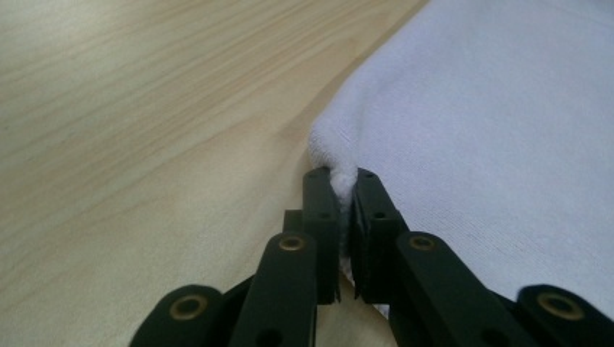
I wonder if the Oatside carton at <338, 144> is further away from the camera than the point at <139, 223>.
Not found.
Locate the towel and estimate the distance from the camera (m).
<494, 130>, 0.15 metres
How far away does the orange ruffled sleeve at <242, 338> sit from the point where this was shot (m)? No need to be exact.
Not found.
